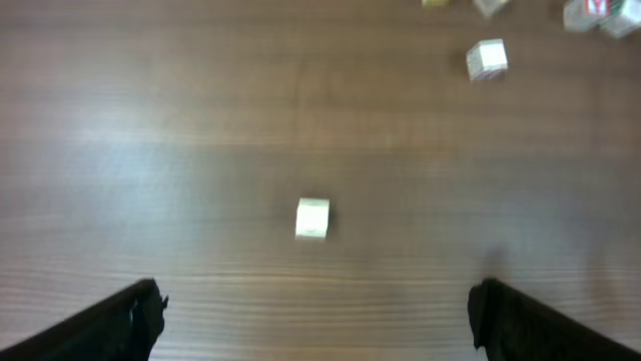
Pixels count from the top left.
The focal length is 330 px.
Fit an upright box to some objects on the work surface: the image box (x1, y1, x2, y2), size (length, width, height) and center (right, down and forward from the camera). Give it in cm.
- white cube: [295, 199, 330, 241]; [4.6, 3.2, 2.7]; [-0.9, 4.1, 34.3] cm
- white cube: [467, 39, 508, 81]; [6.6, 4.6, 3.1]; [19.9, -15.2, 38.8] cm

